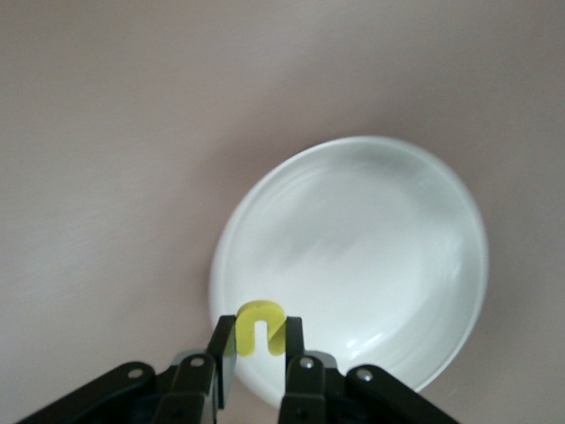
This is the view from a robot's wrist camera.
<question>distance from camera to the spot at pixel column 548, row 389? No need to be exact.</question>
<answer>It's roughly 311 mm from the lens.</answer>
<question>Quick one: depth of the spot at pixel column 269, row 296? No need to be exact.</question>
<answer>245 mm or so.</answer>
<question>What's the distance to the spot at pixel column 295, row 50 from the camera position? No need to be exact.</question>
<answer>About 235 mm from the camera.</answer>
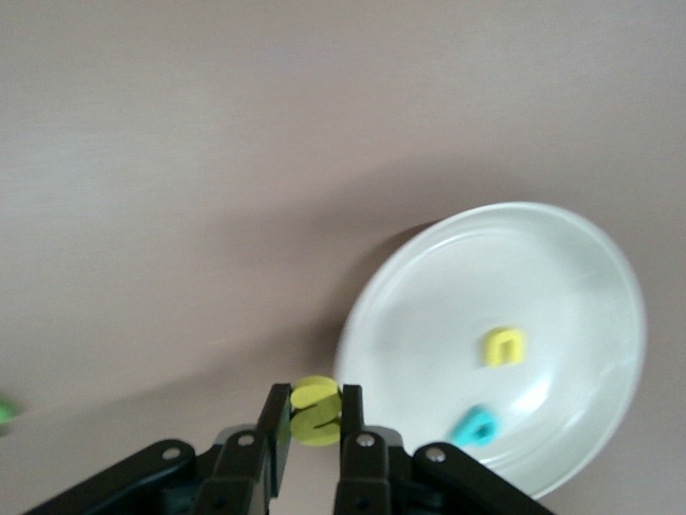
<question>distance from camera to the beige plate at column 429, row 311? No need to be exact.</question>
<answer>It's roughly 253 mm from the lens.</answer>
<question>Quick one: depth of the spot at pixel column 155, row 290? No need to be exact.</question>
<answer>225 mm or so.</answer>
<question>What's the distance to the spot at pixel column 625, row 189 from the camera position? No need to be exact.</question>
<answer>About 272 mm from the camera.</answer>
